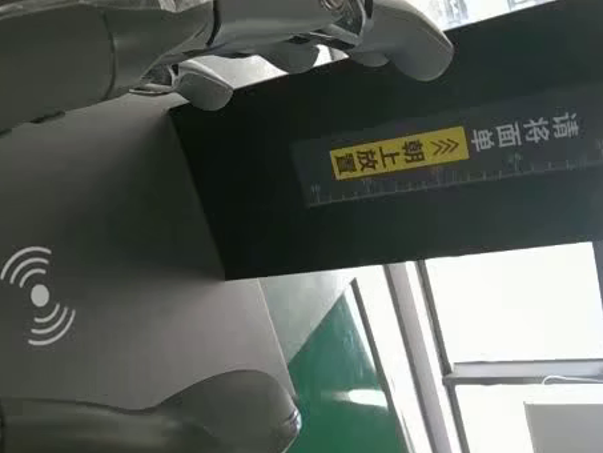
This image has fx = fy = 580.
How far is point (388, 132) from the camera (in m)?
0.385
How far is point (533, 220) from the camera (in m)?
0.365
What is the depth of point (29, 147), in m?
0.344
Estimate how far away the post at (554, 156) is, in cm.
35.5
